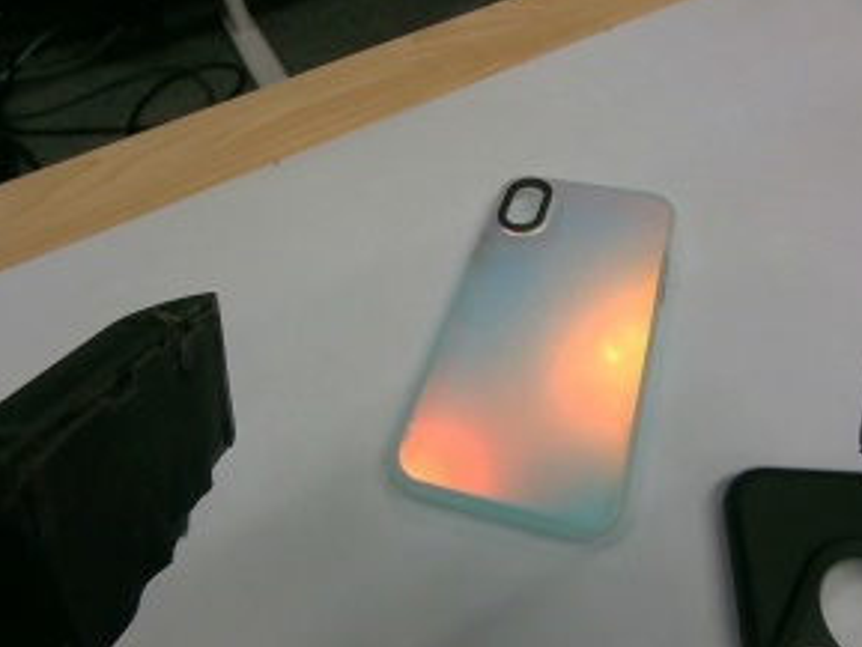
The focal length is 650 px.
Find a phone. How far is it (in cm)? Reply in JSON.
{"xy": [520, 430], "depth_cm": 21.9}
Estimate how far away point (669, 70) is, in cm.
34.0
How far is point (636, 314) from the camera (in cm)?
24.5
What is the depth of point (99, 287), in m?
0.269
